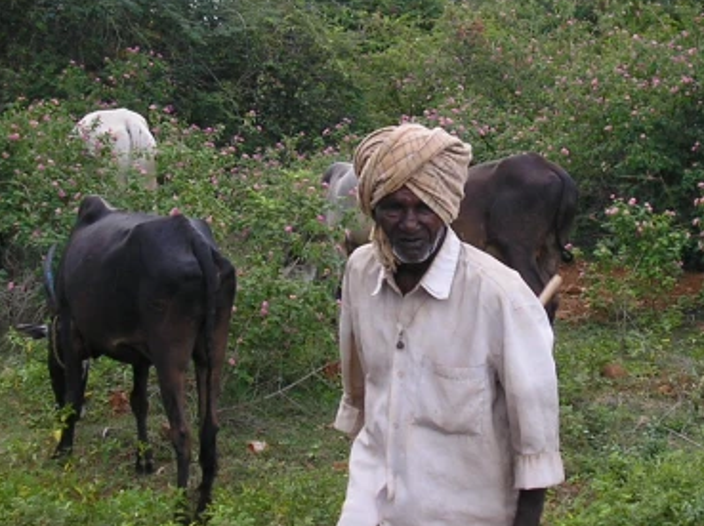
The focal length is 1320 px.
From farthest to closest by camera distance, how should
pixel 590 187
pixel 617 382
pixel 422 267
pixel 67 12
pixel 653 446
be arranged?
pixel 67 12 → pixel 590 187 → pixel 617 382 → pixel 653 446 → pixel 422 267

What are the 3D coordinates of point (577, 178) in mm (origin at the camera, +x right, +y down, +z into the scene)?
(2174, -819, 12637)

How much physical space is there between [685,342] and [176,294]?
16.1ft

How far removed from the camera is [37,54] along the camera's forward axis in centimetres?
1534

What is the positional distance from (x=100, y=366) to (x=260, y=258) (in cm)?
131

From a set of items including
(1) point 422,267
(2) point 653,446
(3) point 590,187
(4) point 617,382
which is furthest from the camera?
(3) point 590,187

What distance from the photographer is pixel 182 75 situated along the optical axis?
15.5 m

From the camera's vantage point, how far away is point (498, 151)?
41.9 ft

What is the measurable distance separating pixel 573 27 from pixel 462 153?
12.6m

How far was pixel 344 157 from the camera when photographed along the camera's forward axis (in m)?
12.5

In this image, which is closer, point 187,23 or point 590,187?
point 590,187

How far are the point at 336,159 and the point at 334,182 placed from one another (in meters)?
0.84

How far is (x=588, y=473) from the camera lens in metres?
7.40

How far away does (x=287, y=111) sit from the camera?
52.5ft

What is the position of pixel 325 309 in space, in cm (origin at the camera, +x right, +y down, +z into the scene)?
(-17, 30, 853)

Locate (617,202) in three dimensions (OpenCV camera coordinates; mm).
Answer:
(2256, -511, 11135)

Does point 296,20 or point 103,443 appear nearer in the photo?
point 103,443

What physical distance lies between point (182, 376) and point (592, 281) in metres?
4.85

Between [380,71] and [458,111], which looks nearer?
[458,111]

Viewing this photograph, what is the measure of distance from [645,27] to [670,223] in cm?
545

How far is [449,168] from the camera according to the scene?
11.0ft

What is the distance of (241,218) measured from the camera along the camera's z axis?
352 inches

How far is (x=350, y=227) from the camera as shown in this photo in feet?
30.1
